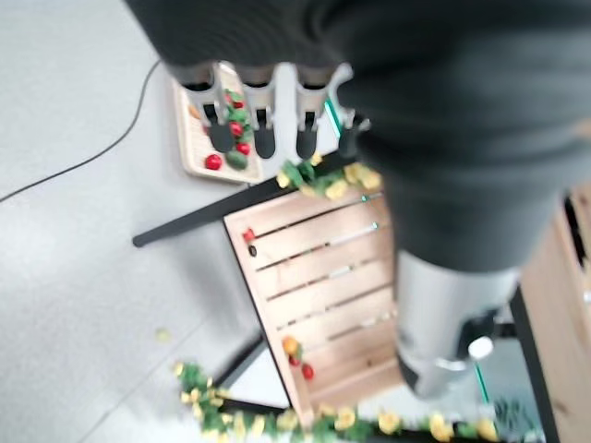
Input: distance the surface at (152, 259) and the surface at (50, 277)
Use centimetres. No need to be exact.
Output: Best guess: 23 centimetres.
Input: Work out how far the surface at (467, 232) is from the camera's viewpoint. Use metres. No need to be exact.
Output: It's about 0.08 metres away.
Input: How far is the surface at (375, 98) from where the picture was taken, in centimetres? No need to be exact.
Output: It's about 7 centimetres away.
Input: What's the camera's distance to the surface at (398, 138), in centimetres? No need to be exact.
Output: 7 centimetres, roughly.
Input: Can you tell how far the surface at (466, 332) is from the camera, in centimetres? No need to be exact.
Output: The surface at (466, 332) sits about 12 centimetres away.
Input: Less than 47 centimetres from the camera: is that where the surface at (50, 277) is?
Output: No
